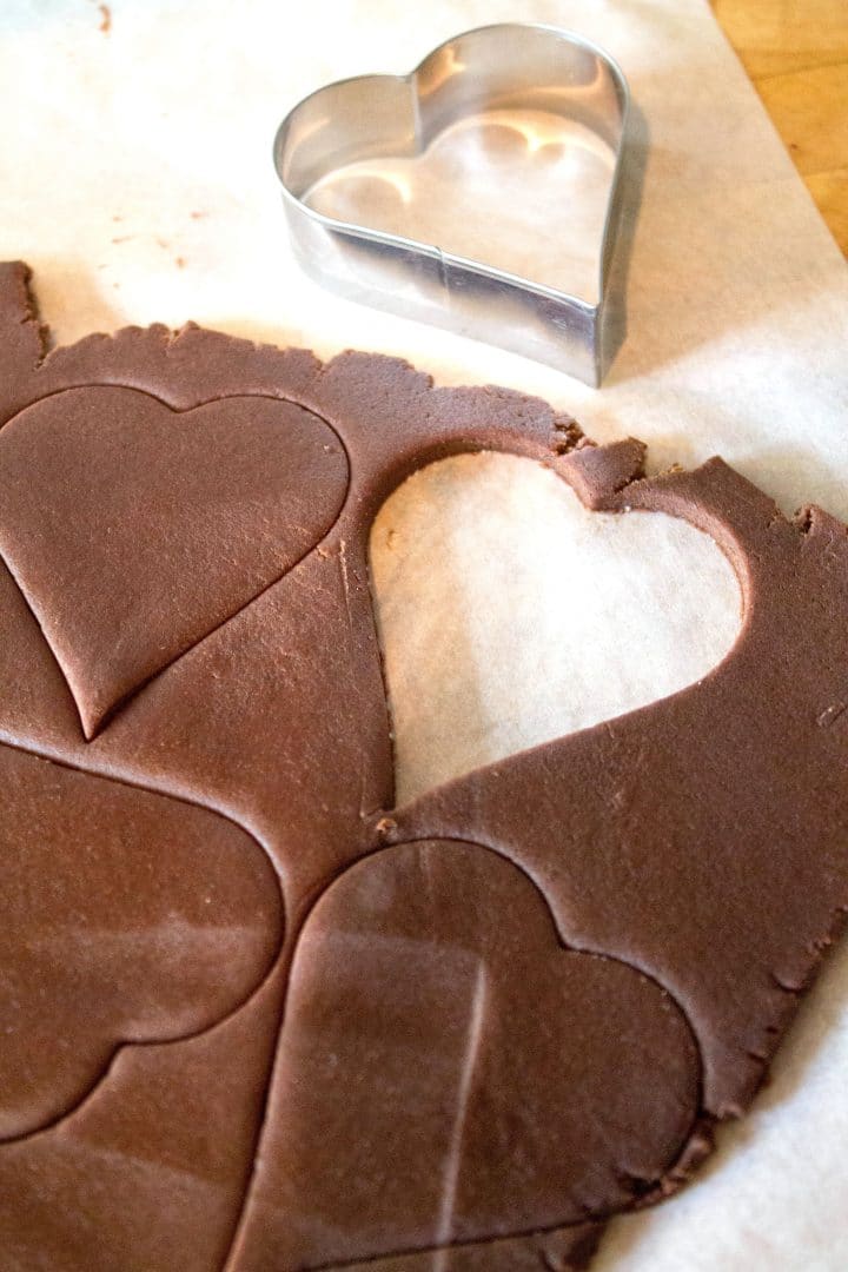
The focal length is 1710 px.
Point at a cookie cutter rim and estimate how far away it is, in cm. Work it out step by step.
Pixel: (451, 267)
Edge pixels: (286, 114), (604, 320)
Apparent size = √((604 - 286)² + (320 - 114)²) = 379 px
Real size ≈ 7.1 cm
Distance from the camera = focal length · real size / apparent size = 1710 · 7.1 / 379 = 32.0 cm
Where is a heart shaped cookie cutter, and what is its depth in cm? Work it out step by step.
Pixel: (422, 120)
Edge pixels: (275, 150), (618, 211)
Apparent size = √((618 - 275)² + (211 - 150)²) = 348 px
Real size ≈ 7.0 cm
Distance from the camera = focal length · real size / apparent size = 1710 · 7.0 / 348 = 34.4 cm
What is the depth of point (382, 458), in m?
0.306
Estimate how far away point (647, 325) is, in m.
0.326
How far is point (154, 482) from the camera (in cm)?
30.6
